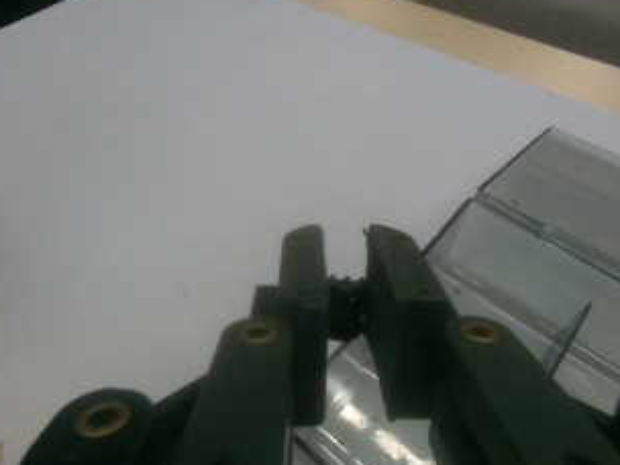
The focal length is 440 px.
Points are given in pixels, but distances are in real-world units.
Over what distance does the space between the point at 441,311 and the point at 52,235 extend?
0.770ft

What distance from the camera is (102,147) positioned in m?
0.282

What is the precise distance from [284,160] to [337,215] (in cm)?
5.4

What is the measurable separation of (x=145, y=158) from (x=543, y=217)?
9.26 inches

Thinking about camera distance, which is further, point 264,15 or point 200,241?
point 264,15

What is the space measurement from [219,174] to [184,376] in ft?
0.403

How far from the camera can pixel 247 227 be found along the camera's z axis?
0.243 meters

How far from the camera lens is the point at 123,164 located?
273mm

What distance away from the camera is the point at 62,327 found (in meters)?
0.208

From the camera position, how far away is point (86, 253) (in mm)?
233

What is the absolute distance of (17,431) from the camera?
0.592 feet

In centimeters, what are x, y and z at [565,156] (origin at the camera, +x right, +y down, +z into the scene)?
(15.4, -4.6, 26.7)

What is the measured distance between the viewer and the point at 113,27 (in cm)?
36.9

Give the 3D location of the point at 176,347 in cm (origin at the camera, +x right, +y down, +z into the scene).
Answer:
(-6.1, 5.3, 20.2)

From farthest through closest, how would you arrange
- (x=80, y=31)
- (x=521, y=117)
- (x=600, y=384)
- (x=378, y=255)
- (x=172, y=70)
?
(x=80, y=31), (x=172, y=70), (x=521, y=117), (x=600, y=384), (x=378, y=255)

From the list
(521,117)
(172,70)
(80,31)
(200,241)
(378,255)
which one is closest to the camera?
(378,255)

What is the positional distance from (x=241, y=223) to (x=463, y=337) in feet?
0.620

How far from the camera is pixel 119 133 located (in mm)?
290

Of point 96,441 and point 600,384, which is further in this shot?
point 600,384

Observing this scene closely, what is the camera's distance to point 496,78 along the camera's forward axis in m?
0.322

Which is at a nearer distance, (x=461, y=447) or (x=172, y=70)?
(x=461, y=447)

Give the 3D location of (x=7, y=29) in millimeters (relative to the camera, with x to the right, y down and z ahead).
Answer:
(-256, -172, 369)

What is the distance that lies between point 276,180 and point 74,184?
0.398ft
